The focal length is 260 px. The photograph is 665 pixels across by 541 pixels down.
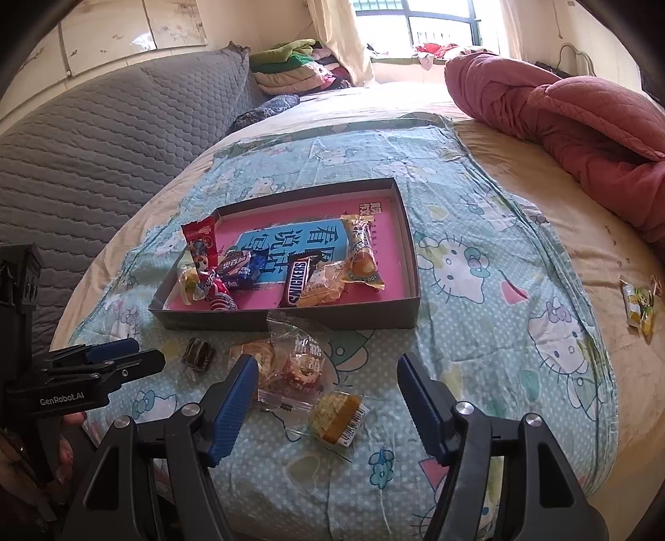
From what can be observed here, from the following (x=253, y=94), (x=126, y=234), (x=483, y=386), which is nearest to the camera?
(x=483, y=386)

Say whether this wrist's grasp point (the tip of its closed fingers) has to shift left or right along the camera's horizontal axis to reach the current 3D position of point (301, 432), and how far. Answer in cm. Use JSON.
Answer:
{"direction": "left", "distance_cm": 2.2}

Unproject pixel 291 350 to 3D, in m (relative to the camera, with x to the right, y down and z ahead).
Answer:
(-0.028, 0.044, 0.185)

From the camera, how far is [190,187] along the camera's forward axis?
0.595 m

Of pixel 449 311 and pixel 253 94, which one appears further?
pixel 253 94

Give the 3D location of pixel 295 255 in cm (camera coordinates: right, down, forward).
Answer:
(-3.8, -4.1, 28.8)

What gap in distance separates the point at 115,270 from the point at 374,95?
1.303 m

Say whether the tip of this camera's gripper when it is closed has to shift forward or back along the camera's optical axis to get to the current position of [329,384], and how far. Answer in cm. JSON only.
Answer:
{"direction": "forward", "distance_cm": 6.8}

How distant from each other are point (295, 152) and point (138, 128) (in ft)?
2.086

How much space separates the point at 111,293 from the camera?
35.5cm

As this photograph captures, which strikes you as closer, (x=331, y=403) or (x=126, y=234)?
(x=331, y=403)

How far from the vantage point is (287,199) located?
0.383 m

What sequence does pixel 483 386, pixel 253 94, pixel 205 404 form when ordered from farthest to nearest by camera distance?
pixel 253 94, pixel 483 386, pixel 205 404

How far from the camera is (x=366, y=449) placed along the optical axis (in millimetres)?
154

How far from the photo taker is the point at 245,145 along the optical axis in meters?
0.680

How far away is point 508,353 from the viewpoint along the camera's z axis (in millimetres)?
172

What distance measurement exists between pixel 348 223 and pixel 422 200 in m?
0.142

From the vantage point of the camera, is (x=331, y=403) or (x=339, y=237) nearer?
(x=331, y=403)

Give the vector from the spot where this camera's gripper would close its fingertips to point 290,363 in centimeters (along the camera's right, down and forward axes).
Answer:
(-2.9, 1.6, 5.0)

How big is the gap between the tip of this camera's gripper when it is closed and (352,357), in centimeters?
8.4

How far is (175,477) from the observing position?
0.148 ft

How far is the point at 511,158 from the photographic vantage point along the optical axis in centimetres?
40.4

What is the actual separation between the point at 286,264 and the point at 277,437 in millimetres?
194

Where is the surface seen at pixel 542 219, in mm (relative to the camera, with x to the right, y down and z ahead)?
(302, -102, 258)

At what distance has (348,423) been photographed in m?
0.153

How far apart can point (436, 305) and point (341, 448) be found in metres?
0.149

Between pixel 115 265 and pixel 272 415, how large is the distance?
51.8 centimetres
